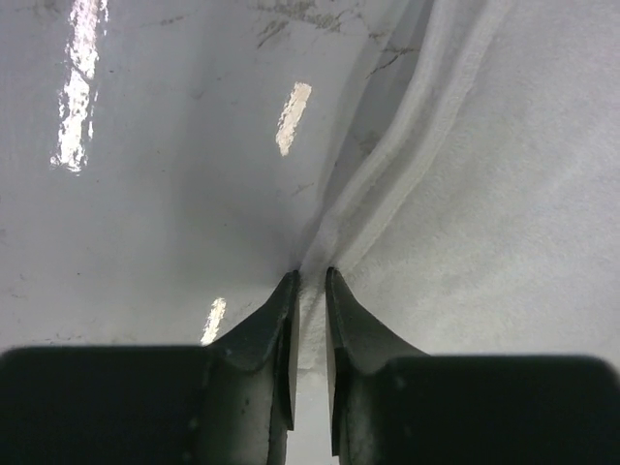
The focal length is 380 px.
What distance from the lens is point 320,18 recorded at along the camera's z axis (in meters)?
0.107

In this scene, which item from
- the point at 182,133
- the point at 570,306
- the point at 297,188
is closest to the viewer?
the point at 182,133

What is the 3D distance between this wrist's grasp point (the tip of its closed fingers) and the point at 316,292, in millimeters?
6

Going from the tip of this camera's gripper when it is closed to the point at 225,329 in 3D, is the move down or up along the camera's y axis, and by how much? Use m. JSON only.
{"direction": "down", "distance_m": 0.021}

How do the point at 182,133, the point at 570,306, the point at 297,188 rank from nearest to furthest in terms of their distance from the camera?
1. the point at 182,133
2. the point at 297,188
3. the point at 570,306

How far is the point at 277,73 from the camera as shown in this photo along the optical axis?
111mm

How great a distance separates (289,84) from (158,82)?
0.121ft

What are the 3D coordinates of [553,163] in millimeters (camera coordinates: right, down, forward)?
(92, -27, 145)

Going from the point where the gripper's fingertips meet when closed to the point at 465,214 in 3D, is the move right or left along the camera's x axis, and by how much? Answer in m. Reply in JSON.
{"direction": "right", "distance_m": 0.060}

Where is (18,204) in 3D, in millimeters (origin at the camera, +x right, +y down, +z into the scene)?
(-87, -9, 110)

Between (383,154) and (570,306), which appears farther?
(570,306)

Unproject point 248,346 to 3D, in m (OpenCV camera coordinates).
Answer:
(-0.014, 0.023, 0.079)

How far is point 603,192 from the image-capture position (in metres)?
0.160

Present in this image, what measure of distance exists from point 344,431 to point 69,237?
10.6cm

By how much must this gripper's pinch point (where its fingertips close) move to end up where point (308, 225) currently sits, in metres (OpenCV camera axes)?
(-0.001, -0.022, -0.007)

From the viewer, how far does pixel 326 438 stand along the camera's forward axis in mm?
225

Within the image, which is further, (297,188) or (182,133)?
(297,188)

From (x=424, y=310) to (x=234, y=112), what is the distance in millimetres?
120

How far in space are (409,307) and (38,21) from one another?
160 mm

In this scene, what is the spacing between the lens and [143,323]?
0.473 ft

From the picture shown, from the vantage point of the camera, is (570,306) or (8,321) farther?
(570,306)

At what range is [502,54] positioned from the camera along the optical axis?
0.118 m

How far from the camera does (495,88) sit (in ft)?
0.407

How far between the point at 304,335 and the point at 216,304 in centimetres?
4.1

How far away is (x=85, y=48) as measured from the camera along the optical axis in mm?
95

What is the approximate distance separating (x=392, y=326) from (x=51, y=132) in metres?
0.149

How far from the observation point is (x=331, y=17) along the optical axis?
10.8cm
